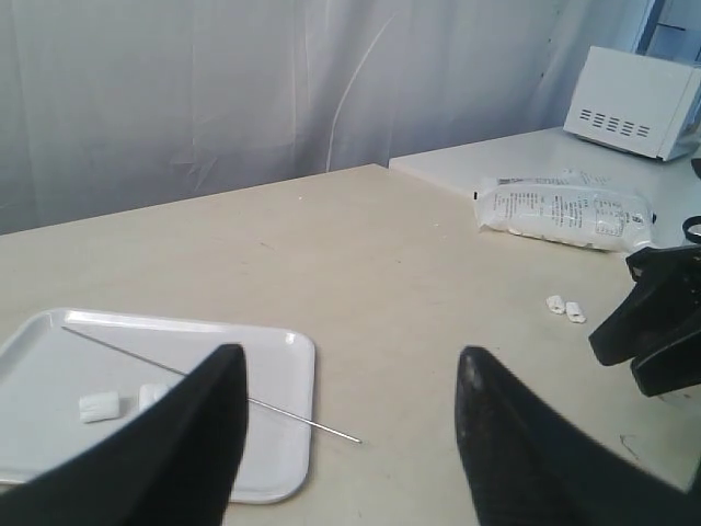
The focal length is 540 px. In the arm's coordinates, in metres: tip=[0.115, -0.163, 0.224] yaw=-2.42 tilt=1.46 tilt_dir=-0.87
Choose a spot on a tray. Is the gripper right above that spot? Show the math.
Tray: pixel (52, 366)
Where the gripper would land: below the image
Gap right in the image ≈ -0.207 m
Gap up in the image ≈ 0.260 m
Image right, in the arm's axes = (cos(yaw), sin(yaw)) = (cos(-2.42), sin(-2.42)) = (-0.751, -0.661)
Image up, in the arm's axes = (-sin(yaw), cos(yaw)) = (0.661, -0.751)
Move = gap right × image right + gap up × image up = -0.207 × (-0.751, -0.661) + 0.260 × (0.661, -0.751) = (0.327, -0.058) m
Target = tip + move = (0.115, -0.163) + (0.327, -0.058) = (0.442, -0.221) m
Length of the move = √(0.327² + (-0.058)²) = 0.332 m
Lined up (within 0.02 m)? 0.332 ≥ 0.02, so no
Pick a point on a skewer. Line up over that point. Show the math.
Skewer: pixel (81, 334)
Where the gripper would land: below the image
Gap right in the image ≈ -0.204 m
Gap up in the image ≈ 0.306 m
Image right, in the arm's axes = (cos(yaw), sin(yaw)) = (cos(-2.42), sin(-2.42)) = (-0.751, -0.661)
Image up, in the arm's axes = (-sin(yaw), cos(yaw)) = (0.661, -0.751)
Move = gap right × image right + gap up × image up = -0.204 × (-0.751, -0.661) + 0.306 × (0.661, -0.751) = (0.355, -0.095) m
Target = tip + move = (0.115, -0.163) + (0.355, -0.095) = (0.470, -0.258) m
Length of the move = √(0.355² + (-0.095)²) = 0.367 m
Already lined up (within 0.02 m)? 0.367 ≥ 0.02, so no
